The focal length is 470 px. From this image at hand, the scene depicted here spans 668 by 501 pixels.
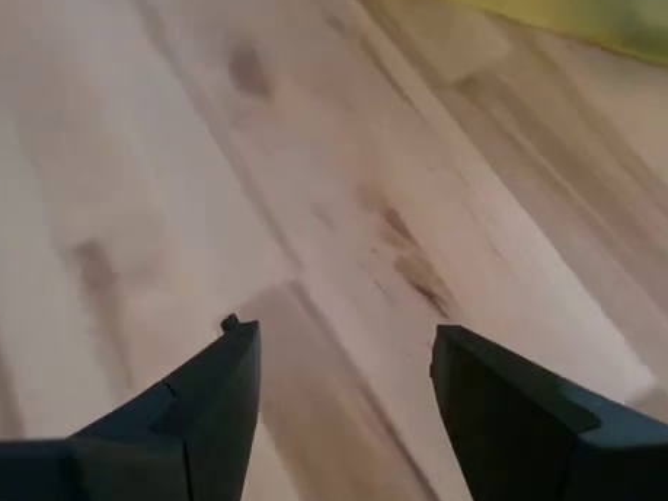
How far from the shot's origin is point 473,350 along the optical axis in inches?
3.47

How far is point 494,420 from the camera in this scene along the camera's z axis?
0.078 metres

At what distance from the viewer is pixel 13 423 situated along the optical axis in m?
0.186

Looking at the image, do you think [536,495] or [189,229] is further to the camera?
[189,229]

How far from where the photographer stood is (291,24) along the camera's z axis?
238 mm

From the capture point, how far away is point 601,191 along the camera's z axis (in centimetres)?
19.8

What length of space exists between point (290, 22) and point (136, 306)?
15.7 centimetres

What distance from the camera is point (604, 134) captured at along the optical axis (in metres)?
0.206

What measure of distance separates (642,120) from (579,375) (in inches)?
4.41

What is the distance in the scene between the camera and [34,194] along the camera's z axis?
0.219 meters

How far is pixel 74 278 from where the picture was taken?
204 millimetres

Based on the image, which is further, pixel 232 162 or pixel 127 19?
pixel 127 19

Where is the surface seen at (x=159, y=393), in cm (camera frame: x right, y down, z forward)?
(-2.6, 2.1, 6.9)

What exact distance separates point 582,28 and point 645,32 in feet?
0.078

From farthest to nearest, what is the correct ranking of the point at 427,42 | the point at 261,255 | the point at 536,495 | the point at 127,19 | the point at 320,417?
the point at 127,19
the point at 427,42
the point at 261,255
the point at 320,417
the point at 536,495

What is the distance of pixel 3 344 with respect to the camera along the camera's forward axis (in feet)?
0.647

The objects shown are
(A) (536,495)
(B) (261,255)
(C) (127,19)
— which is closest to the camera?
(A) (536,495)

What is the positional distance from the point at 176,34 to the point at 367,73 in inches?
4.04

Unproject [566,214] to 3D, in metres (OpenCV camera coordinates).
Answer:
(0.094, -0.014, 0.196)

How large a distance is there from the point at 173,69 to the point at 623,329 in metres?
0.230

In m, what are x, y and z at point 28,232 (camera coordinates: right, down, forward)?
(-0.143, -0.009, 0.213)

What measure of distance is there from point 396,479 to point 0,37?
299 millimetres

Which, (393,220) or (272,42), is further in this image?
(272,42)
